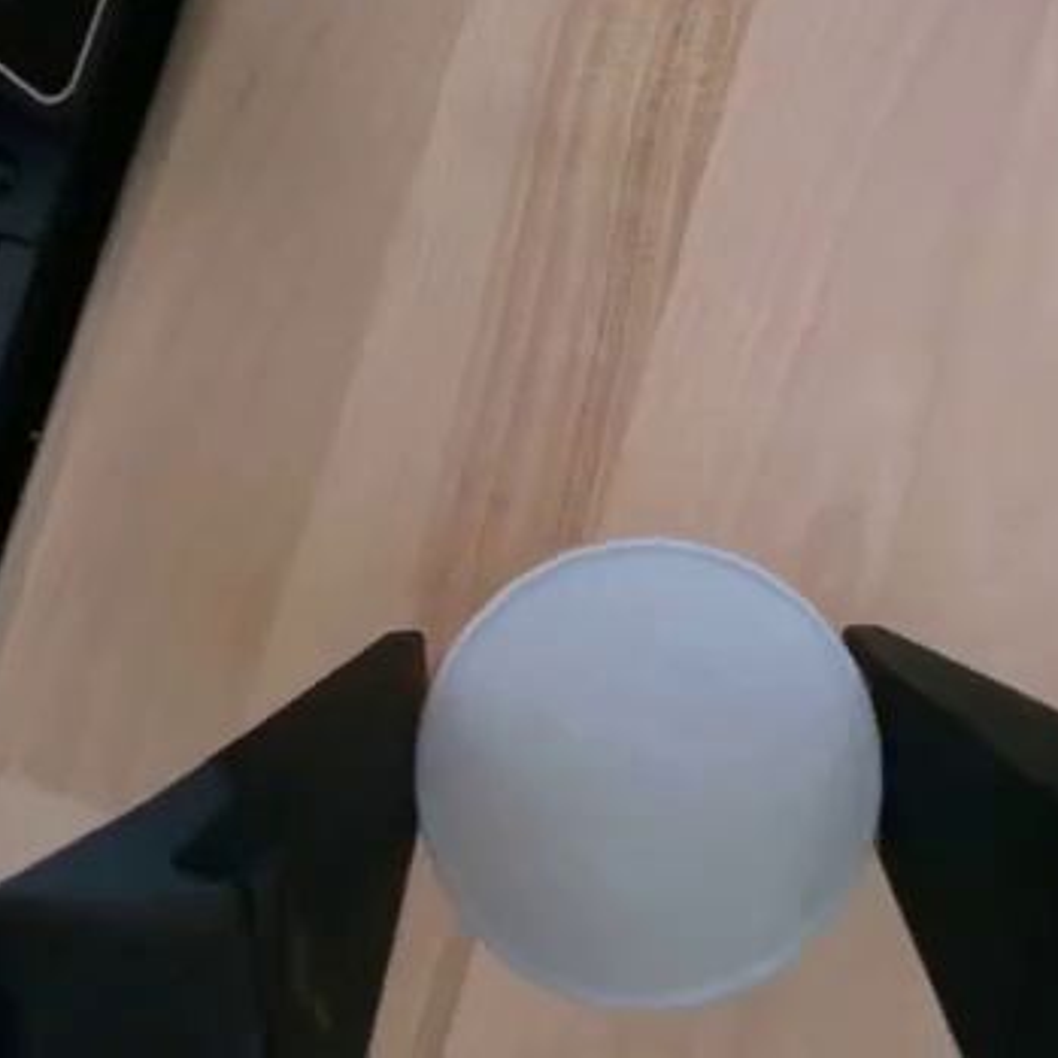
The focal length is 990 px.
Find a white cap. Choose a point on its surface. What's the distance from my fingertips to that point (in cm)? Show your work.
Where the fingertips would meet: at (647, 673), depth ≈ 10.9 cm
White cap: at (650, 756), depth ≈ 9.1 cm
Ahead = object depth − fingertip depth = 9.1 − 10.9 = -1.8 cm
Right of the fingertips ≈ -0.1 cm
Down from the fingertips ≈ 0.5 cm
Distance = √(ahead² + right² + down²) = √((-1.8)² + (-0.1)² + 0.5²) = 1.9 cm
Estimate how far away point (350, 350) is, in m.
0.162
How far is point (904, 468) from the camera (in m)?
0.156
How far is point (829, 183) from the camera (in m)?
0.161
